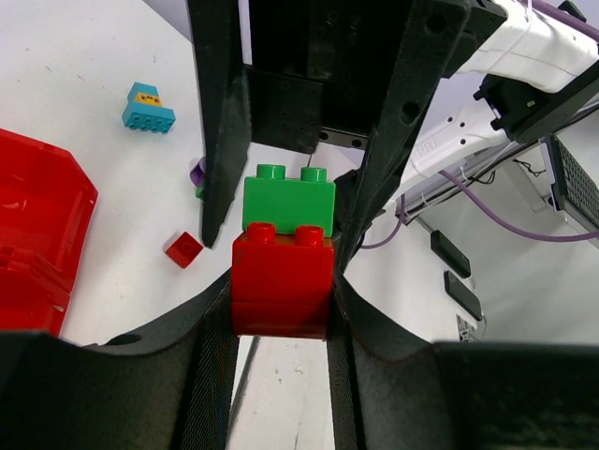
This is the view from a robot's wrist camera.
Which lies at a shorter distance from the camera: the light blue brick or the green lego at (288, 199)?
The green lego

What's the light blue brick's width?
About 3.4 cm

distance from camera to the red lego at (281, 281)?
About 11.3 cm

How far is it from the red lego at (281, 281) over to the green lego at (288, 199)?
About 2.8 cm

